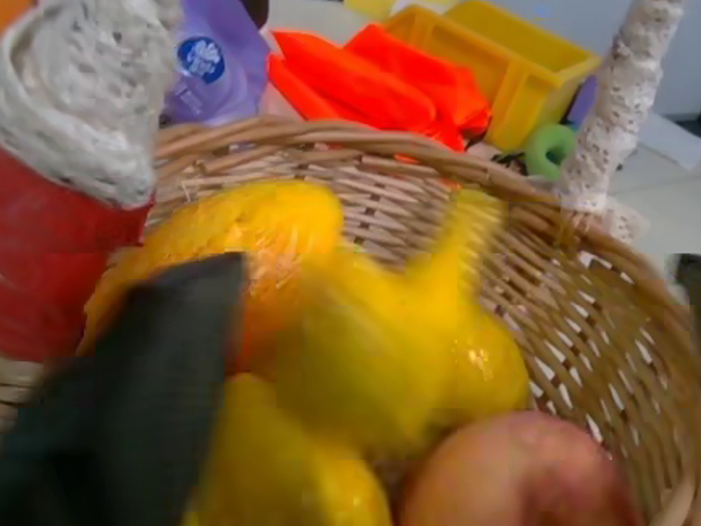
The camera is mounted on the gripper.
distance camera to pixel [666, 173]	23.0 inches
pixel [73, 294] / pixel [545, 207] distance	7.1 inches
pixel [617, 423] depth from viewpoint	7.8 inches
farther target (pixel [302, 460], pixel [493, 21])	Pixel [493, 21]
